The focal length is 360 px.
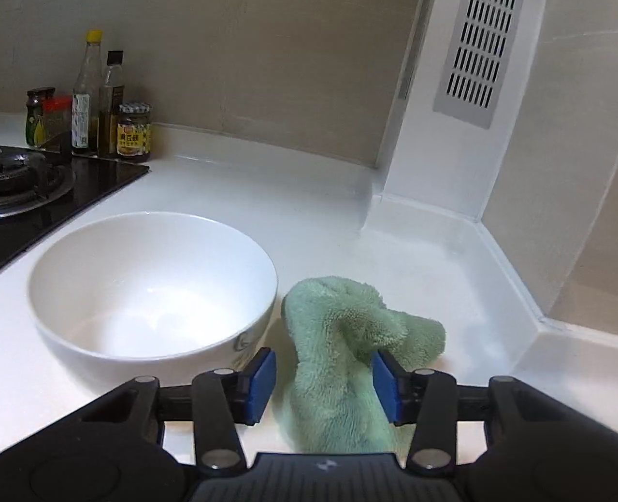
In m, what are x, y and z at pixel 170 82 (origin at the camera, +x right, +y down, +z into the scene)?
(-0.255, -0.310, 0.575)

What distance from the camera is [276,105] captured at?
1.893 ft

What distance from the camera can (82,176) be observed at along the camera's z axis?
18.42 inches

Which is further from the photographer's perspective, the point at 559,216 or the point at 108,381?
the point at 559,216

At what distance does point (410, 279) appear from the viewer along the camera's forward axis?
15.83 inches

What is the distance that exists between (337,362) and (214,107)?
553mm

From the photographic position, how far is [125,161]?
557mm

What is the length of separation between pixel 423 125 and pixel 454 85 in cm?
6.8

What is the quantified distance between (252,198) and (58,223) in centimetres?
27.3

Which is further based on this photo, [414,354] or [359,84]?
[359,84]

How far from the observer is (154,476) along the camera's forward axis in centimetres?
4.7

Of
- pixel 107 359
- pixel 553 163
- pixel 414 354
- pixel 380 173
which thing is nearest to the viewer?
pixel 107 359

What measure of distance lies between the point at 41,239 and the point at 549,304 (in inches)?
20.15

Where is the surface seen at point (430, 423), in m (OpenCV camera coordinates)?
(0.025, 0.036, 0.066)

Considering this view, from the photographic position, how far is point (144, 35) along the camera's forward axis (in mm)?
533

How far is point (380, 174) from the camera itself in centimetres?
52.1

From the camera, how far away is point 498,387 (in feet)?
0.25

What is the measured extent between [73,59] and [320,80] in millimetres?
525

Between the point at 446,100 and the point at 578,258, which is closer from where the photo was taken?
the point at 578,258

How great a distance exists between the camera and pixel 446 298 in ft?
1.24

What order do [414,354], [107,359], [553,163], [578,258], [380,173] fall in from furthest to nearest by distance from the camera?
[380,173] > [553,163] > [578,258] > [414,354] > [107,359]

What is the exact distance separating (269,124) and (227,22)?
0.664 feet

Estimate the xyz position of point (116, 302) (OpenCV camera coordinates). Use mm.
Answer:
(-149, 38, 248)
